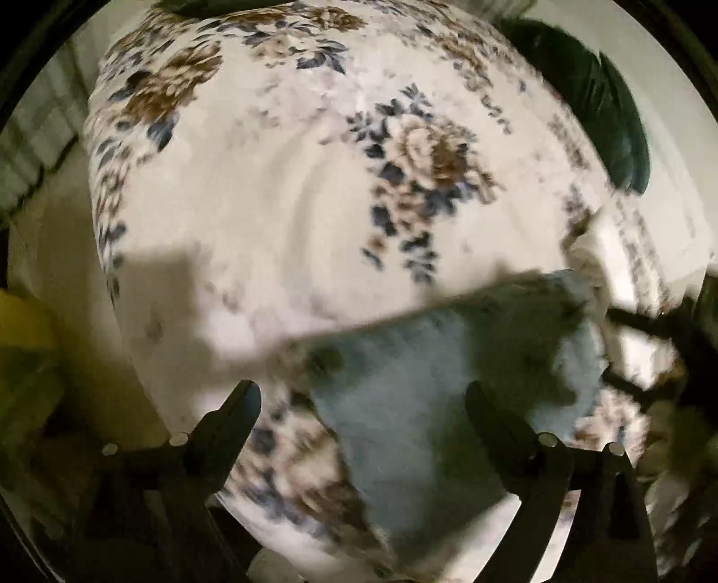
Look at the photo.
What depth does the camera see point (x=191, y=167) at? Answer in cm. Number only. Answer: 24.7
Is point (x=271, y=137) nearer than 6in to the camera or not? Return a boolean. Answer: False
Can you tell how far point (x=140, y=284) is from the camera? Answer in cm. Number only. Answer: 20.6
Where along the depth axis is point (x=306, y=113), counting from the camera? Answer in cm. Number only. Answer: 28.2
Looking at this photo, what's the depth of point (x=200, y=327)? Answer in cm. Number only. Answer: 22.4
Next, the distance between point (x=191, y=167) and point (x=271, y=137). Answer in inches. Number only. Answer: 4.0
